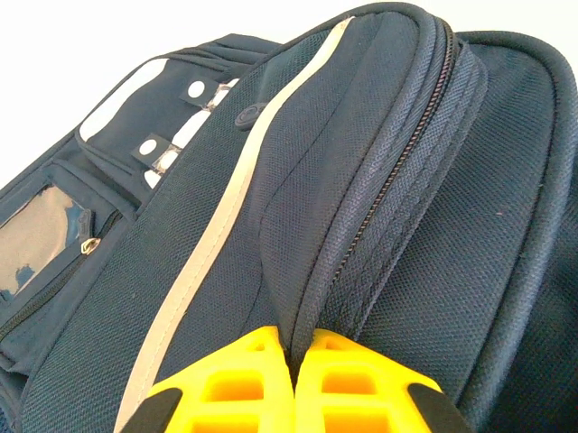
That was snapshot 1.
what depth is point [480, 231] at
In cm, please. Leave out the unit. 8.7
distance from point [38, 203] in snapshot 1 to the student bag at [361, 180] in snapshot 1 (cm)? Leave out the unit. 31.4
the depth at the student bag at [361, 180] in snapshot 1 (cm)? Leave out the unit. 8.4
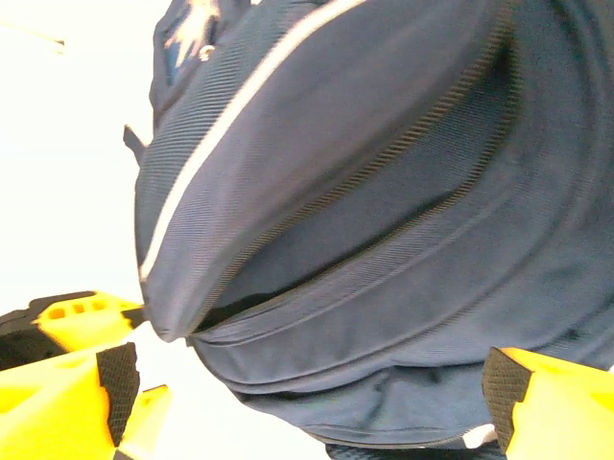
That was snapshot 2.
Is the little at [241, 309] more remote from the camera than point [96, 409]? Yep
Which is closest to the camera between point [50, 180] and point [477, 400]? point [477, 400]
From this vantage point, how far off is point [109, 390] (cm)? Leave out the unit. 8.3
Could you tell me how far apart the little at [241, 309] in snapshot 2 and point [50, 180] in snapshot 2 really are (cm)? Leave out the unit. 65.5
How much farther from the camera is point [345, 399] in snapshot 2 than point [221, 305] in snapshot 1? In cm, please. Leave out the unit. 7.5
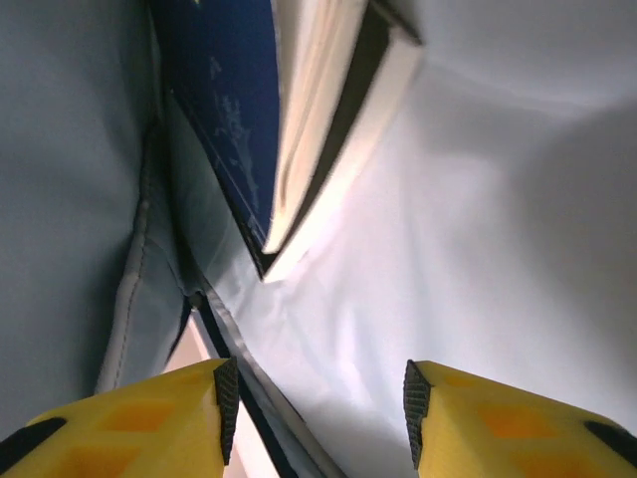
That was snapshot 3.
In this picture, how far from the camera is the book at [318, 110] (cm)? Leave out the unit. 13.6
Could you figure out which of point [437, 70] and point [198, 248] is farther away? point [198, 248]
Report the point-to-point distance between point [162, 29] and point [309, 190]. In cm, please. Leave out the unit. 15.4
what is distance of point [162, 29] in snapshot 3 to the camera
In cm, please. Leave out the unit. 23.2
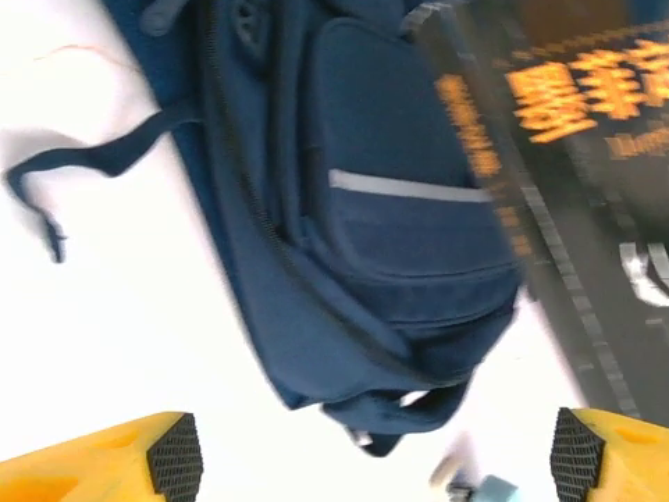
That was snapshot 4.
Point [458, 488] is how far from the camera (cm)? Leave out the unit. 45.4
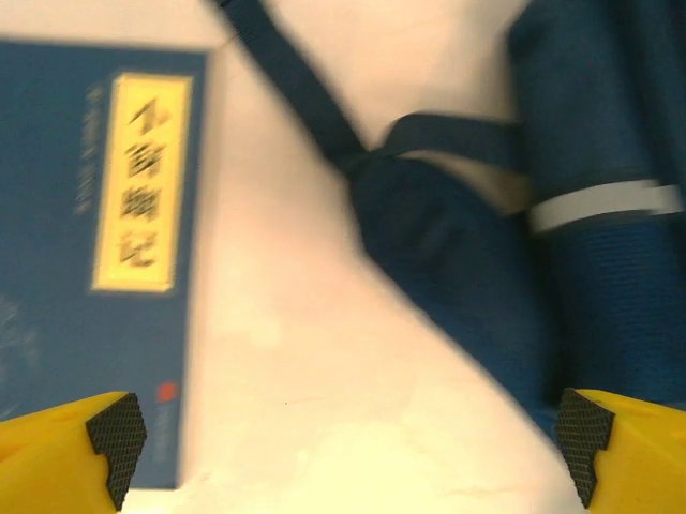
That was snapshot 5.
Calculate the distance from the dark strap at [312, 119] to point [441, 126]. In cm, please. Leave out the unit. 5.8
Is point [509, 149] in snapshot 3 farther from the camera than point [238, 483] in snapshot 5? Nope
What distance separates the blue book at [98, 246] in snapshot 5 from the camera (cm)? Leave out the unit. 17.5
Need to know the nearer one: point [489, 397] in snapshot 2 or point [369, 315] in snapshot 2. point [489, 397] in snapshot 2
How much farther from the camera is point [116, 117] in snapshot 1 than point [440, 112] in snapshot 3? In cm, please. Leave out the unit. 20.7
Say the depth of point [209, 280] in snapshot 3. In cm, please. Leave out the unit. 27.5
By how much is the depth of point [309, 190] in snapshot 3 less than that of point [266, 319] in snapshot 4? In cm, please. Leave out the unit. 13.0
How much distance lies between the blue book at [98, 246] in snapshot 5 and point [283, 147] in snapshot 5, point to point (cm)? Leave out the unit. 9.0
